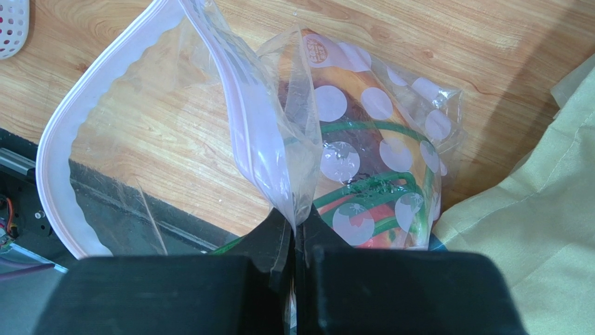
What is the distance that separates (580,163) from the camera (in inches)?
8.37

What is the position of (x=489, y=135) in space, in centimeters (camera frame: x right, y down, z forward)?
(18.9, -3.0, 28.6)

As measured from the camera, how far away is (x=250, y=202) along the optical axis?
347 millimetres

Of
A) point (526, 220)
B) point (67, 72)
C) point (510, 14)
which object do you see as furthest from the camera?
point (67, 72)

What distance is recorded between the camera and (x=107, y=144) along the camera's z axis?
1.186ft

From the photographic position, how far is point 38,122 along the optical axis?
14.60 inches

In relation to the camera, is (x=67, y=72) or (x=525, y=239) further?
(x=67, y=72)

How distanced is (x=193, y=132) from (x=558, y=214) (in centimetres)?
33.4

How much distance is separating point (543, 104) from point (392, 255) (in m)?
0.33

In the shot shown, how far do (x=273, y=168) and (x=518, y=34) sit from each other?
28.4 cm

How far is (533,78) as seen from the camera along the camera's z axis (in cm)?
26.9

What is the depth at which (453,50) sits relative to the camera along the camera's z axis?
0.27 m

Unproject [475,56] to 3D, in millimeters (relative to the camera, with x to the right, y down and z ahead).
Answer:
(167, -101, 272)

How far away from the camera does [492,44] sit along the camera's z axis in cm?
26.8

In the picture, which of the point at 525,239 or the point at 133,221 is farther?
the point at 133,221

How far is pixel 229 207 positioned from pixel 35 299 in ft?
1.17

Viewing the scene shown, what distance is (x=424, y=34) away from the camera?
0.28 m

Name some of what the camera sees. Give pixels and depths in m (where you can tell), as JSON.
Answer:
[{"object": "pillow", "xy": [552, 210], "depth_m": 0.213}, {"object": "zip-top bag", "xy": [377, 139]}, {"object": "fake food", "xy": [370, 234]}]
